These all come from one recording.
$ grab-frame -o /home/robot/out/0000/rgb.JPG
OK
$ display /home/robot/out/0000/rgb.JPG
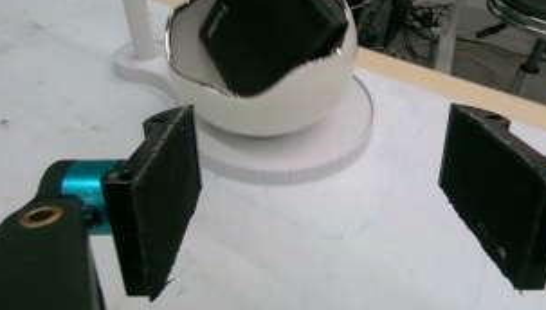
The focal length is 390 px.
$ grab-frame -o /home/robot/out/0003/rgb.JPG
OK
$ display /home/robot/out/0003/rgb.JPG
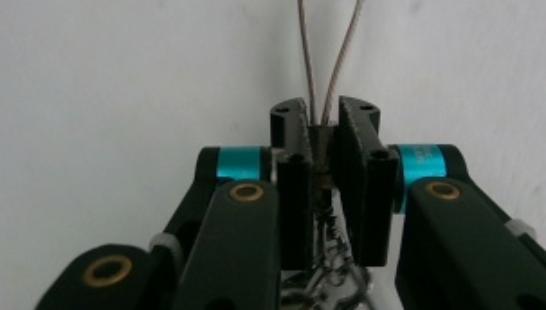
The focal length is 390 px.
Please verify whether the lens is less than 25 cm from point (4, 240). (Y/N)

Y.

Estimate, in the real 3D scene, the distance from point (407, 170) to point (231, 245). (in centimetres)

4.5 cm.

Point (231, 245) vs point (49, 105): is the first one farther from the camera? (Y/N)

N.

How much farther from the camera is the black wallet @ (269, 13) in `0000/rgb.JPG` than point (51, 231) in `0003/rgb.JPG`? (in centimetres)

13.9 cm.

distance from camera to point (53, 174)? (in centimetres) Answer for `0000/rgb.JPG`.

8.6 cm.

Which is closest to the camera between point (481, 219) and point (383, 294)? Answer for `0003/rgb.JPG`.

Point (481, 219).

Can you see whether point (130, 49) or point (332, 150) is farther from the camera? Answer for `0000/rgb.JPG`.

Point (130, 49).

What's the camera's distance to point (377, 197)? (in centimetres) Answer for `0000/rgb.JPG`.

27.2 cm.

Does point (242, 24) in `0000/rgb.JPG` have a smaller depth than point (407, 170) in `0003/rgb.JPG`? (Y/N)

N.

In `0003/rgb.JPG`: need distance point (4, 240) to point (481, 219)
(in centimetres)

12.3 cm.

